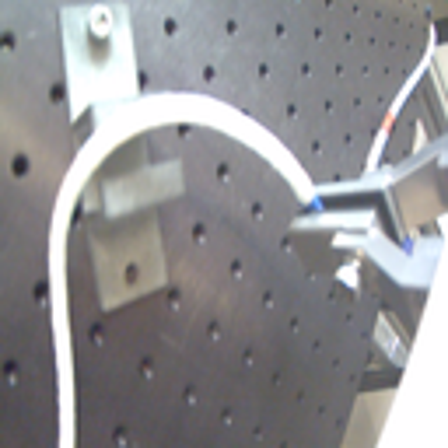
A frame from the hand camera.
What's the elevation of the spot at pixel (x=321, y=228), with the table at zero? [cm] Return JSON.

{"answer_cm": 5.8}

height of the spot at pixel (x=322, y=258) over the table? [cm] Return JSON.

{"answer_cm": 5.4}

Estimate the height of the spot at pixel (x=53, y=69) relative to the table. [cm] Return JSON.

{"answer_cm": 0.0}

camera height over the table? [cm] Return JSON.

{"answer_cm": 13.0}

